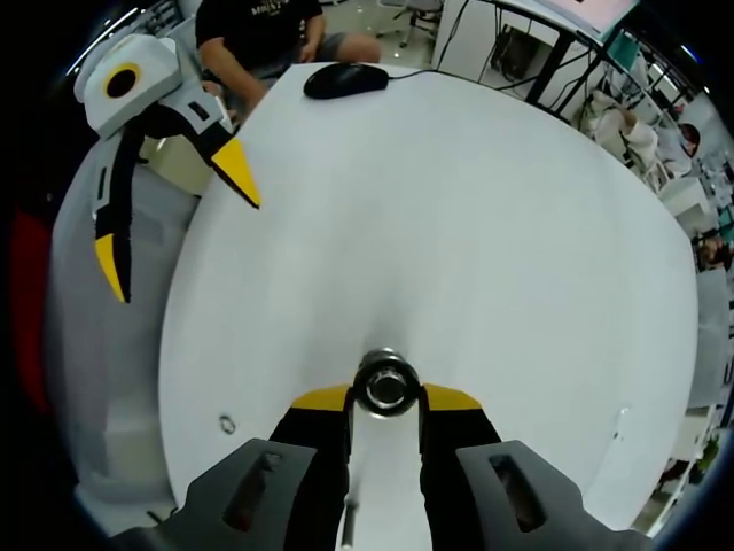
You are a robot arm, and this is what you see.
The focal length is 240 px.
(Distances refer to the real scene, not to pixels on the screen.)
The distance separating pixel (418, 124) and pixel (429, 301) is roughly 198 mm.
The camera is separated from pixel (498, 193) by 215 mm.
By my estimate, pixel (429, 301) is 193 mm from the camera.
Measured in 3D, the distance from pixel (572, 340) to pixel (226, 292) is 343 mm.
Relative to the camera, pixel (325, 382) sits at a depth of 179 mm.
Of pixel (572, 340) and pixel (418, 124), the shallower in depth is pixel (572, 340).
